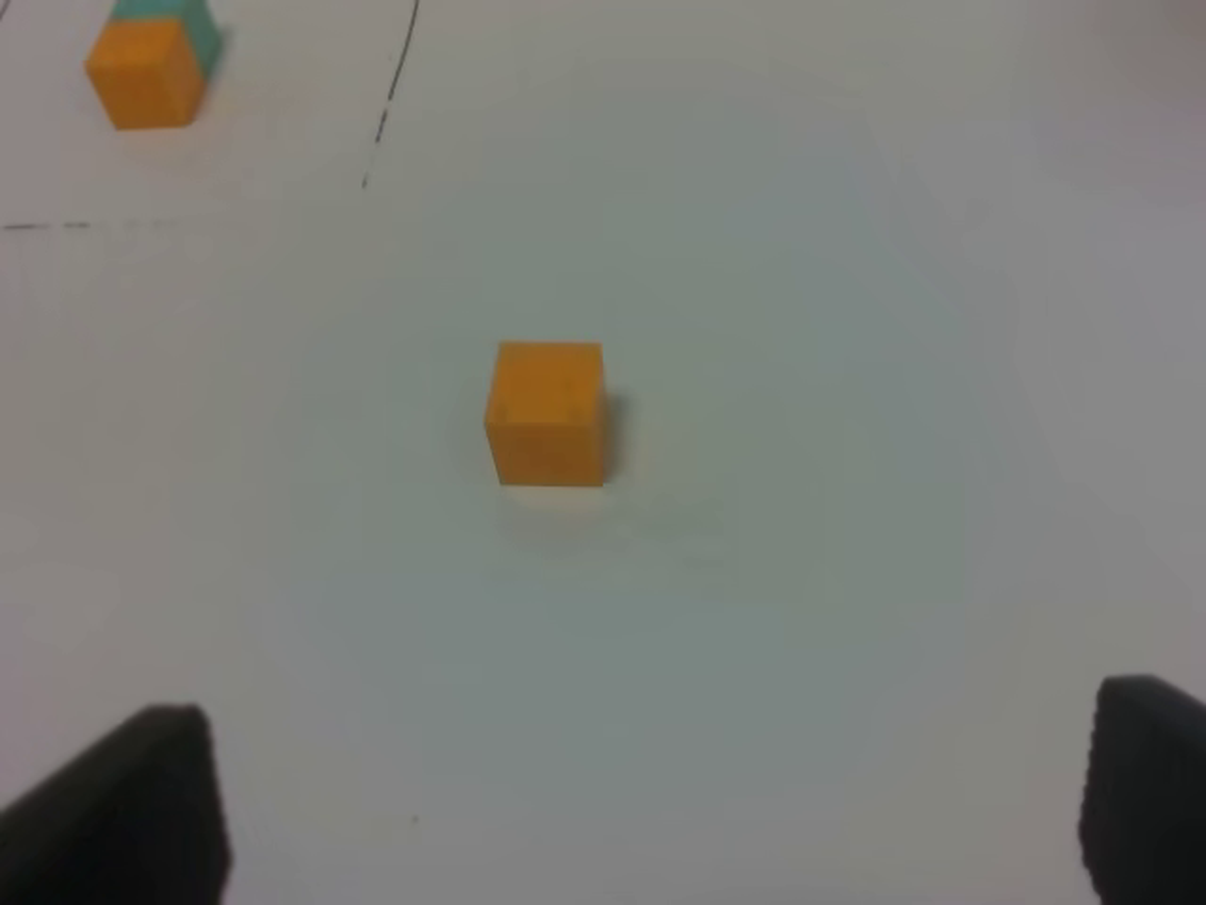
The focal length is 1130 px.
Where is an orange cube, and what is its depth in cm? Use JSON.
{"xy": [549, 408], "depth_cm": 41.1}
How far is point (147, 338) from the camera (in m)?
0.51
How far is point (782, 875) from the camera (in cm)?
34.2
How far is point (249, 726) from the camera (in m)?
0.39
